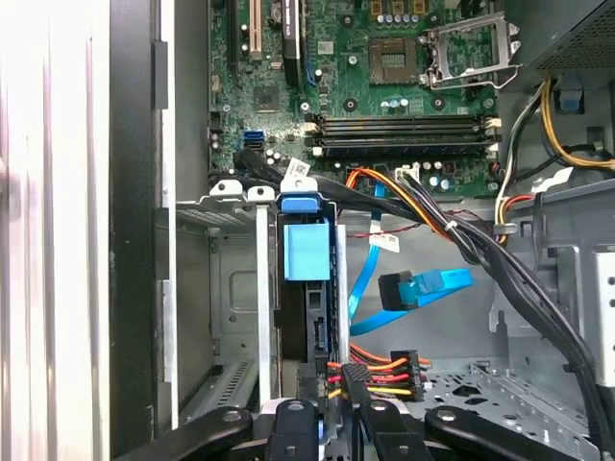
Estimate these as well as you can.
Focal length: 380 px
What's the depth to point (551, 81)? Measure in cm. Estimated at 31.1 centimeters.
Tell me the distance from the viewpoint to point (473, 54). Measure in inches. Depth: 12.6 inches.
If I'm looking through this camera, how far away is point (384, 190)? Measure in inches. That's 11.3 inches.
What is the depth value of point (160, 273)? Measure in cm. About 16.5 centimeters.
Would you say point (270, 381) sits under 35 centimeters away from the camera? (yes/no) Yes.
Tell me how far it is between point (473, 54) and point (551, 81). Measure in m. My estimate is 0.067 meters.
